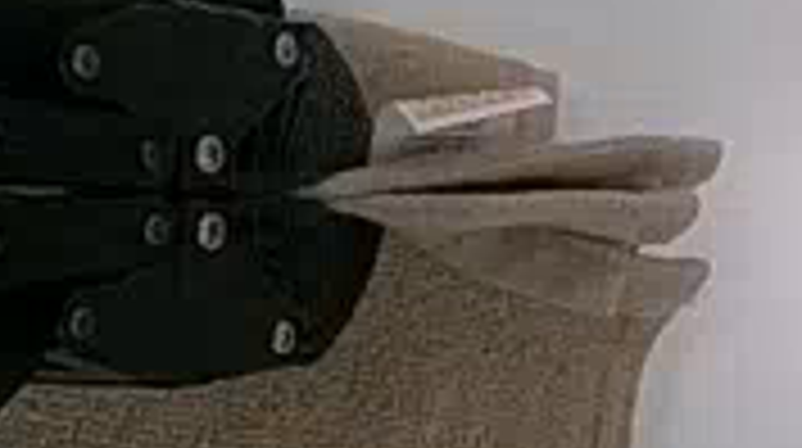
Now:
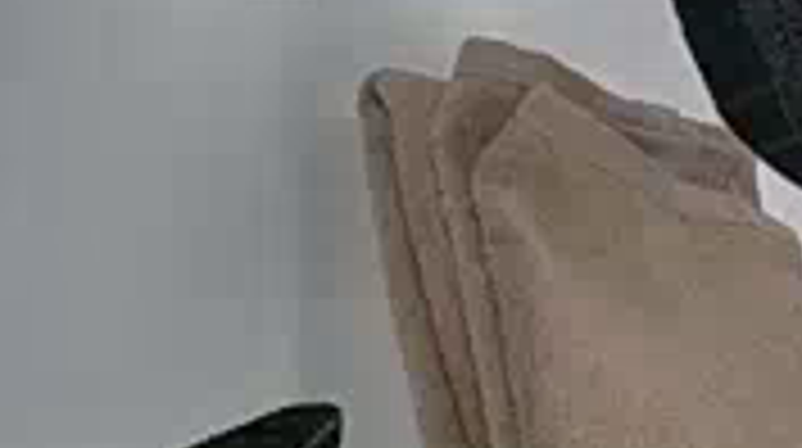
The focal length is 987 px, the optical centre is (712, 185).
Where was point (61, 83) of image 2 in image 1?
out of view
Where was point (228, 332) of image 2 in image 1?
out of view
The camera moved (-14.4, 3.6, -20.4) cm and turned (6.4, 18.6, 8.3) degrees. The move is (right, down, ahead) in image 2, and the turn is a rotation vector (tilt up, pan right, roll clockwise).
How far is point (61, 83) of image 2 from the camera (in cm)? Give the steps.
Match in image 1: out of view, so can't triangulate
Depth ≈ 31.5 cm
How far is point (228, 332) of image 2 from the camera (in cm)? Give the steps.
Match in image 1: out of view, so can't triangulate
Depth ≈ 29.9 cm
